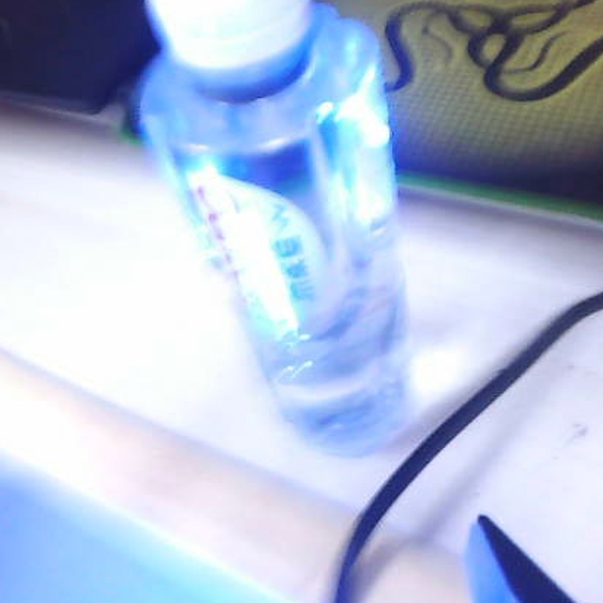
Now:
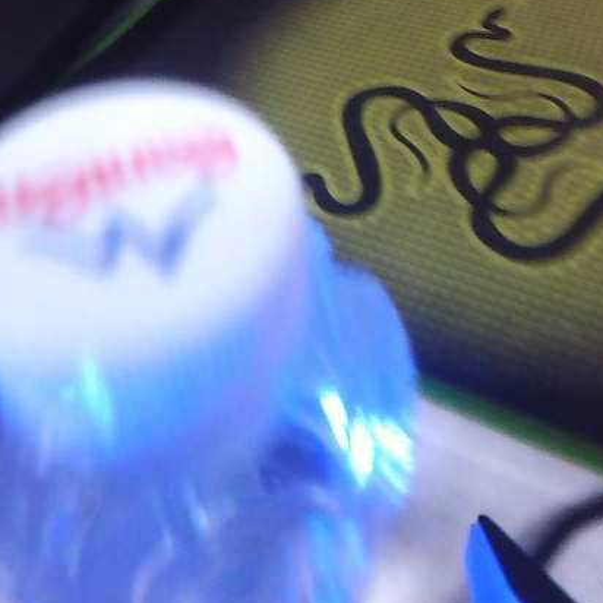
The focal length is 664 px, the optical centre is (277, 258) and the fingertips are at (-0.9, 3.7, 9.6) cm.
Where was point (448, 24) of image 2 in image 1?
out of view
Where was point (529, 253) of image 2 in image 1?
[528, 95]
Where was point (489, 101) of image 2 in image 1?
out of view
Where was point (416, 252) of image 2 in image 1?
[440, 105]
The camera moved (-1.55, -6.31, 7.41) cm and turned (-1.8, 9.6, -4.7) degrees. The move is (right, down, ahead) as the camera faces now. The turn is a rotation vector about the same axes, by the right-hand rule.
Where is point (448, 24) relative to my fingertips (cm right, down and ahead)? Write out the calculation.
Match in image 1: out of view, so can't triangulate
Depth by eye ≈ 25.9 cm
Right of the camera = (x − centre x) × depth ÷ focal length = (448 − 277) × 25.9 ÷ 664 = 6.7 cm
Down from the camera = (y − centre y) × depth ÷ focal length = (24 − 258) × 25.9 ÷ 664 = -9.1 cm
Offset = (right, down, depth) − fingertips = (6.7, -9.1, 25.9) − (-0.9, 3.7, 9.6) = (7.6, -12.8, 16.3) cm
If I closed now, would that point be between the fingertips? no
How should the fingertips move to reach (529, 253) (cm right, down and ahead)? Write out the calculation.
Match in image 1: (528, 95)
Lens distortion: small
Corrected for the turn = (528, 95) rotated by (1.8, -9.6, 4.7) degrees = (421, 97)
Parallax in y = 97 − 253 = -156 px
Pixels from centre = 97 − 258 = -161 px
Depth = (focal length × move down − pixels from centre × move ahead) ÷ parallax = (664 × (-6.31) − (-161) × 7.41) ÷ (-156) = (-4189.84 − (-1193.01)) ÷ (-156) = -2996.83 ÷ (-156) = 19.2 cm
Right of the camera = (x − centre x) × depth ÷ focal length = (529 − 277) × 19.2 ÷ 664 = 7.3 cm
Down from the camera = (y − centre y) × depth ÷ focal length = (253 − 258) × 19.2 ÷ 664 = -0.1 cm
Offset = (right, down, depth) − fingertips = (7.3, -0.1, 19.2) − (-0.9, 3.7, 9.6) = (8.2, -3.8, 9.6) cm
If I closed now, would that point be between the fingertips? no
